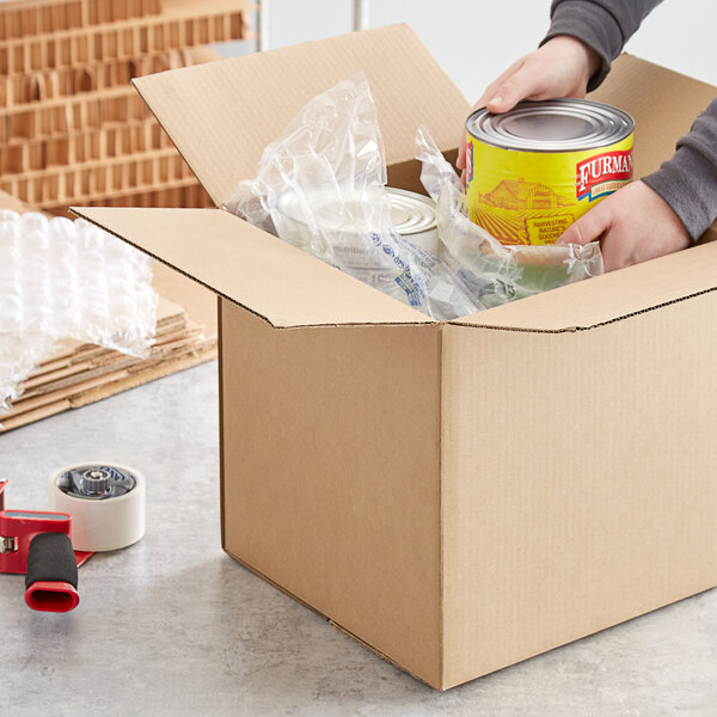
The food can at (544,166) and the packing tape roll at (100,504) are 0.56 m apart.
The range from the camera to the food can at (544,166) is 1.75 m.
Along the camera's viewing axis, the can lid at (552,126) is 1.86 m out.
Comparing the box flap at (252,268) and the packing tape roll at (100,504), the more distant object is the packing tape roll.
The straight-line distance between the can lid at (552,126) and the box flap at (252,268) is 0.36 m.
